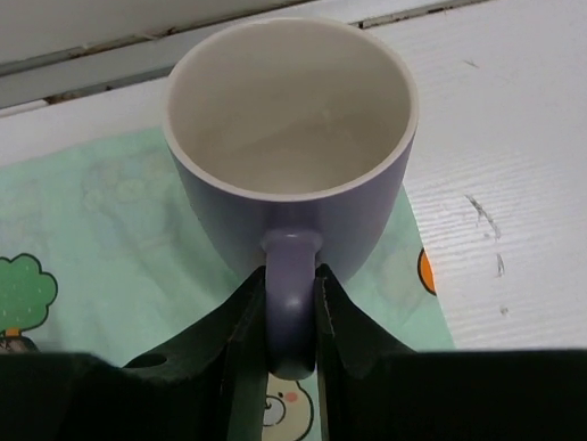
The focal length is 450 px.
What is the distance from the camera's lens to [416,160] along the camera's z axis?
0.793 ft

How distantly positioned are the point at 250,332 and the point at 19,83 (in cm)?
26.9

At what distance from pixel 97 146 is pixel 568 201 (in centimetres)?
26.0

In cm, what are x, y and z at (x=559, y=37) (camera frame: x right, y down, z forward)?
(15.3, -10.5, 25.0)

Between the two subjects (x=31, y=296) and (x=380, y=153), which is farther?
(x=31, y=296)

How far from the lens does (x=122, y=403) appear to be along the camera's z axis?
0.127 feet

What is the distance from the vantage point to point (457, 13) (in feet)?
0.85

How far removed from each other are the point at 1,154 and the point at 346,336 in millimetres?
262

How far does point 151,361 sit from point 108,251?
187 mm

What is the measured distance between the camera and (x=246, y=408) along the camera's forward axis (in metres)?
0.08

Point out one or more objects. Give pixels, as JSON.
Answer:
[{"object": "purple mug", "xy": [288, 187]}]

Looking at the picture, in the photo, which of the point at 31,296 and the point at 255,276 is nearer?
the point at 255,276

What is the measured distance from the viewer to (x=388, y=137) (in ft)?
0.54

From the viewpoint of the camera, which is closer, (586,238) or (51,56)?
(586,238)

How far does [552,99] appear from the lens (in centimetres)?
24.2

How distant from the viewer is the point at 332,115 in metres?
0.18

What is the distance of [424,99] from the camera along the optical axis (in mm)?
249

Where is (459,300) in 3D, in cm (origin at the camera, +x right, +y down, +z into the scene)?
(8.4, 4.0, 22.4)
